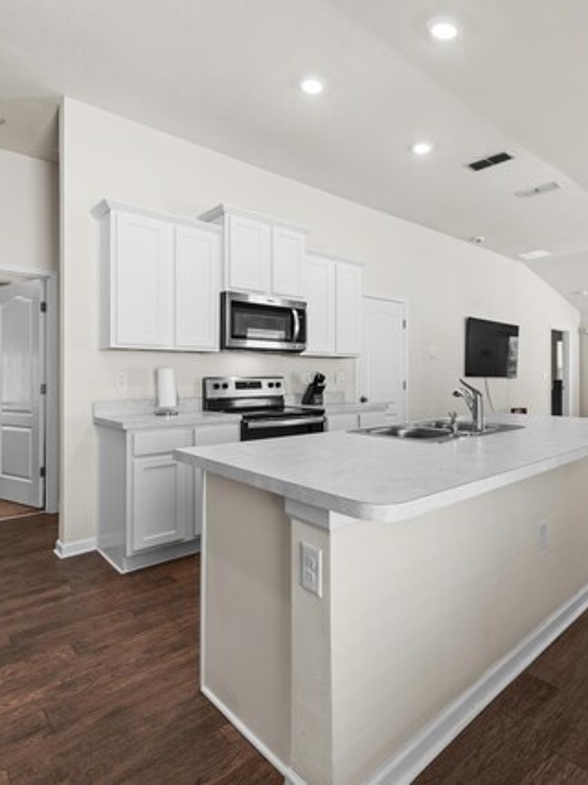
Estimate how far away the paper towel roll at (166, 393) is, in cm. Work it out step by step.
Edges: (165, 367), (167, 415)
True span ≈ 32.2 cm
Span in pixels = sqrt((167 - 165)^2 + (415 - 367)^2) = 48 px
Focal length ≈ 510 px
Distance = focal length * true span / span in pixels = 510 * 32.2 / 48 = 342.1 cm
